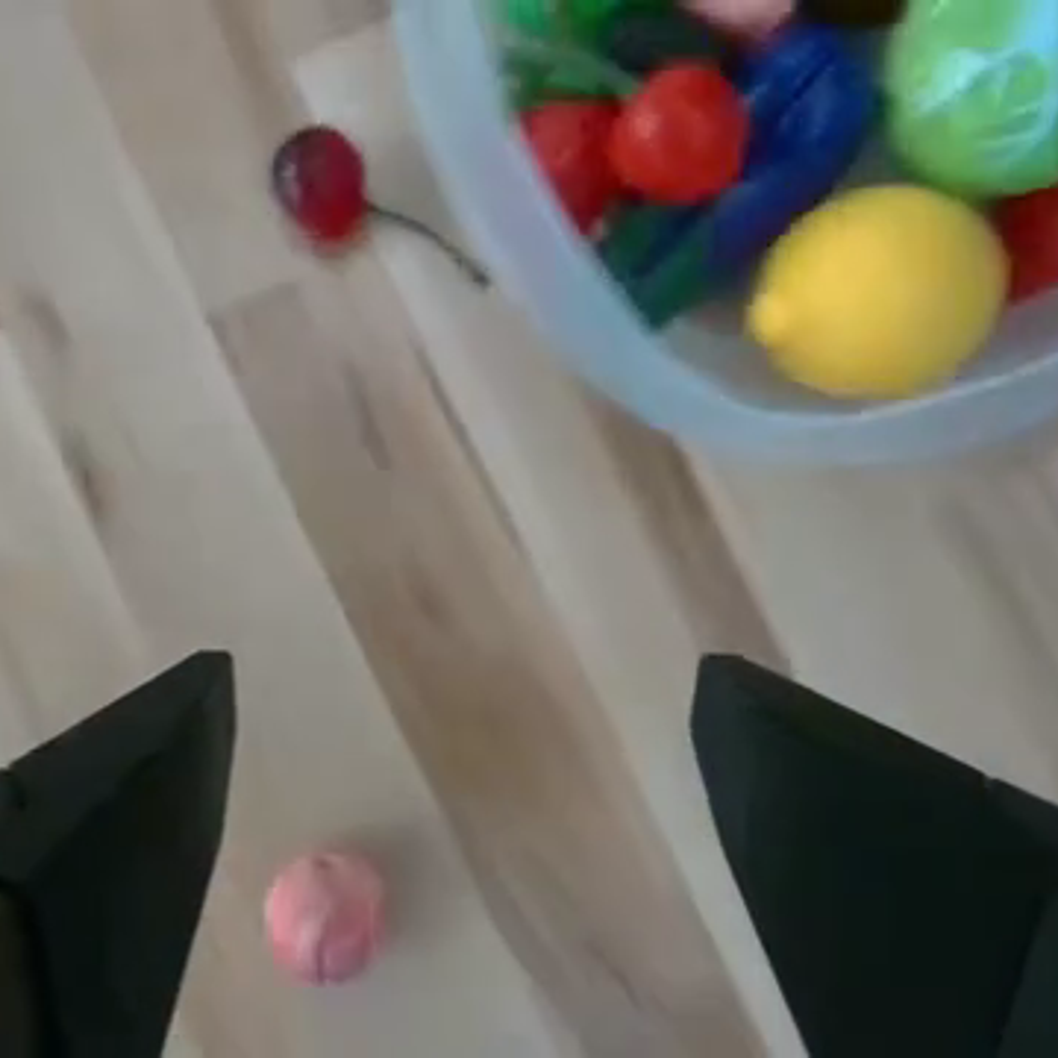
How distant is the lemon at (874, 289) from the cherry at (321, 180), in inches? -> Looks like 4.6 in.
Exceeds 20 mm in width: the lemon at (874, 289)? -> Yep.
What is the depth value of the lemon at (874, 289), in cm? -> Its depth is about 18.1 cm.
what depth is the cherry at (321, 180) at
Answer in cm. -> Approximately 21.1 cm.
